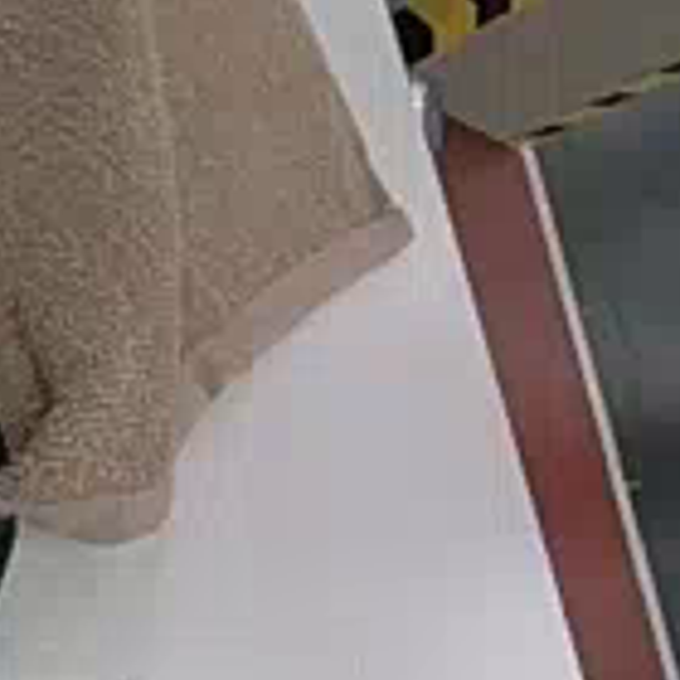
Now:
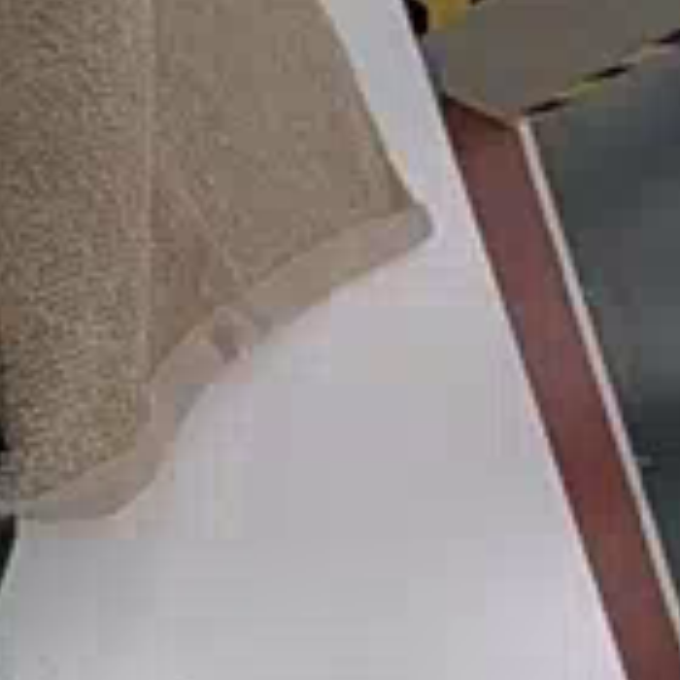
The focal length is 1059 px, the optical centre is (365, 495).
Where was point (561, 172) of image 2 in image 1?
[562, 197]
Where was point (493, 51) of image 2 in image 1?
[497, 74]
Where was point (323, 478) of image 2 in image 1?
[286, 527]
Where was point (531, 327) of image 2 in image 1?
[527, 350]
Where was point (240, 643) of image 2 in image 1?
out of view
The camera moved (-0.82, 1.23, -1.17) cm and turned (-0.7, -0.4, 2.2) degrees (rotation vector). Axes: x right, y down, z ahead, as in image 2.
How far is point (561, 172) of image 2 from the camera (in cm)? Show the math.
Same point in image 1: (562, 197)
Lens distortion: small
With the camera's turn undone = (562, 197) rotated by (0.7, 0.4, -2.2) degrees = (558, 175)
Disparity in x = 558 - 561 = -3 px, too small to triangulate
Depth by eye: about 323.9 cm
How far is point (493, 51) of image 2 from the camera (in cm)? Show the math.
Same point in image 1: (497, 74)
Lens distortion: small
With the camera's turn undone = (497, 74) rotated by (0.7, 0.4, -2.2) degrees = (489, 54)
Disparity in x = 489 - 493 = -4 px, too small to triangulate
Depth by eye: about 244.7 cm
